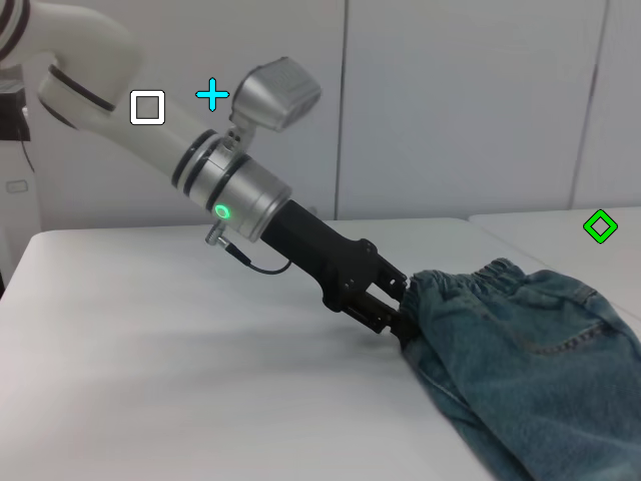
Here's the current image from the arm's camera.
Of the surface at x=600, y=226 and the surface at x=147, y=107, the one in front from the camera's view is the surface at x=147, y=107.
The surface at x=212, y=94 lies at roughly 76.0 cm from the camera.
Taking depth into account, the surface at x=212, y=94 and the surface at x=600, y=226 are 58.1 cm apart.
